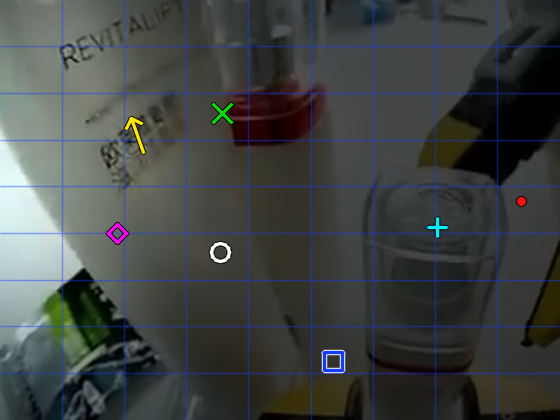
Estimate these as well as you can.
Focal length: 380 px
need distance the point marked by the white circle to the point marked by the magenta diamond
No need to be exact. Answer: ~1 inch
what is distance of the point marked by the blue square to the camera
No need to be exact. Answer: ~7 inches
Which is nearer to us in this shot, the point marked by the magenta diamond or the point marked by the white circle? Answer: the point marked by the magenta diamond
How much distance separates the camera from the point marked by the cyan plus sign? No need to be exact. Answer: ~3 inches
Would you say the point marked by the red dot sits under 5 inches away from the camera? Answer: nope
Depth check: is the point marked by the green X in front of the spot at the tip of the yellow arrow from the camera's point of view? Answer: nope
